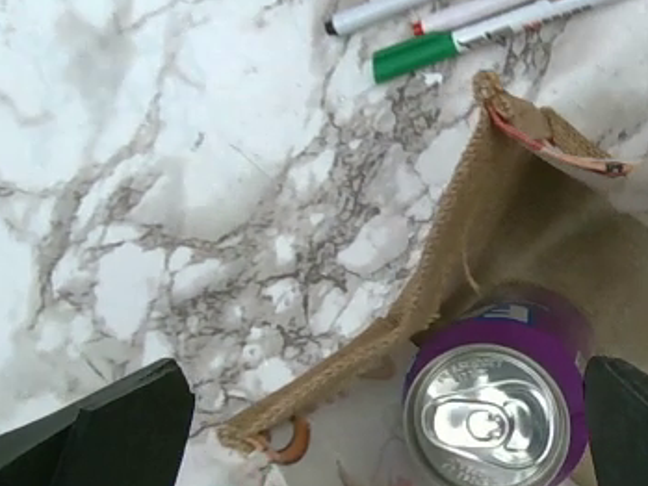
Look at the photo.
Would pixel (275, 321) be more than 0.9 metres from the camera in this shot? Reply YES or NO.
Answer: NO
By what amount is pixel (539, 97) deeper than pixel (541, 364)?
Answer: 0.101 metres
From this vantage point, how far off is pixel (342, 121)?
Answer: 0.359 metres
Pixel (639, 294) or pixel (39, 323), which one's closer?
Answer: Pixel (639, 294)
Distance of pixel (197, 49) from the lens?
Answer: 0.387 metres
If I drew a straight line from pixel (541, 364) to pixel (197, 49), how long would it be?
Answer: 0.251 metres
